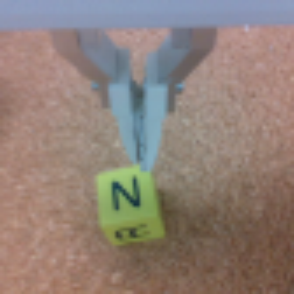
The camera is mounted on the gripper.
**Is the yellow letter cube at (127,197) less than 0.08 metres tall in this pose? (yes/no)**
yes

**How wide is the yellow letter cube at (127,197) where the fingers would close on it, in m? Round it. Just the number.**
0.03

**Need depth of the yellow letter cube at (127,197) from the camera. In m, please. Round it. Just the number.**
0.21

